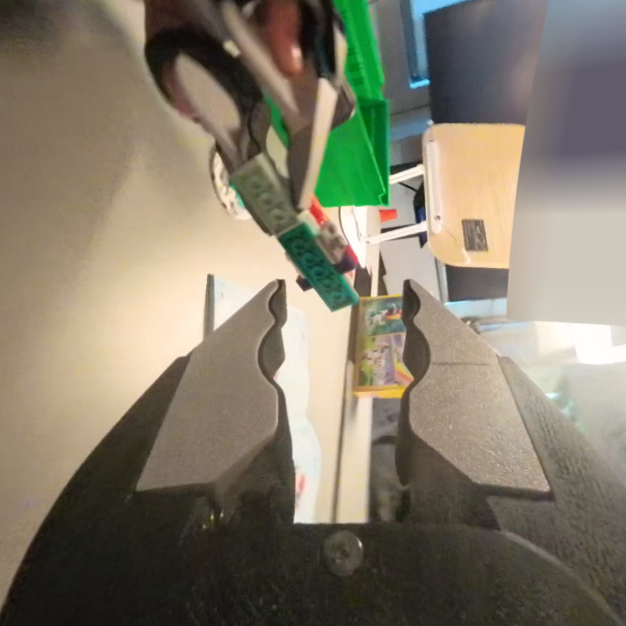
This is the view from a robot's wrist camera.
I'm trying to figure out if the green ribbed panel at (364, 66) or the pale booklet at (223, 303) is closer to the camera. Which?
The pale booklet
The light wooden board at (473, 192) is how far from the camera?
Around 0.621 metres
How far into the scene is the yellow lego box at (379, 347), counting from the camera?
Around 0.610 metres
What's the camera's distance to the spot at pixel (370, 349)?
Around 0.617 metres
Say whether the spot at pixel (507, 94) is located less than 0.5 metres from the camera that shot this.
No
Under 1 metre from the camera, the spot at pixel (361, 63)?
Yes
